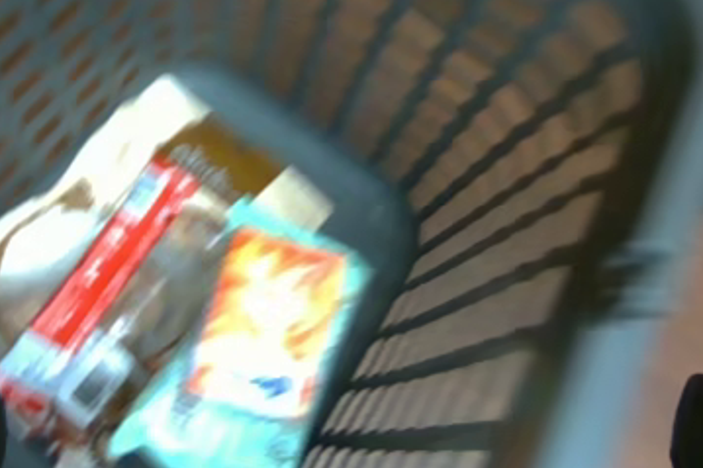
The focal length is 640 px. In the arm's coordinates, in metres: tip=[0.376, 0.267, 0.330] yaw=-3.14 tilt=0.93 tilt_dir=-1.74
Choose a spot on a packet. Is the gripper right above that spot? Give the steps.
Packet: at (220, 418)
Where the gripper would land: (219, 465)
Offset right in the picture: about -0.002 m
Offset up in the picture: about 0.019 m
Picture right, in the arm's axes = (cos(yaw), sin(yaw)) = (cos(-3.14), sin(-3.14)) = (-1.000, -0.002)
Picture up, in the arm's axes = (-sin(yaw), cos(yaw)) = (0.002, -1.000)
Move = offset right * picture right + offset up * picture up = -0.002 * (-1.000, -0.002) + 0.019 * (0.002, -1.000) = (0.002, -0.019) m
Goal = tip + move = (0.376, 0.267) + (0.002, -0.019) = (0.378, 0.248) m
Distance to move = sqrt(0.002^2 + (-0.019)^2) = 0.019 m
Lined up (within 0.02 m)? 0.019 < 0.02, so yes
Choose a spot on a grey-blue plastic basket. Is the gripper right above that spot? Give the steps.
Grey-blue plastic basket: at (429, 2)
Where the gripper would land: (219, 465)
Offset right in the picture: about 0.086 m
Offset up in the picture: about 0.222 m
Picture right, in the arm's axes = (cos(yaw), sin(yaw)) = (cos(-3.14), sin(-3.14)) = (-1.000, -0.002)
Picture up, in the arm's axes = (-sin(yaw), cos(yaw)) = (0.002, -1.000)
Move = offset right * picture right + offset up * picture up = 0.086 * (-1.000, -0.002) + 0.222 * (0.002, -1.000) = (-0.086, -0.222) m
Goal = tip + move = (0.376, 0.267) + (-0.086, -0.222) = (0.290, 0.045) m
Distance to move = sqrt((-0.086)^2 + (-0.222)^2) = 0.238 m
Lined up (within 0.02 m)? 0.238 >= 0.02, so no
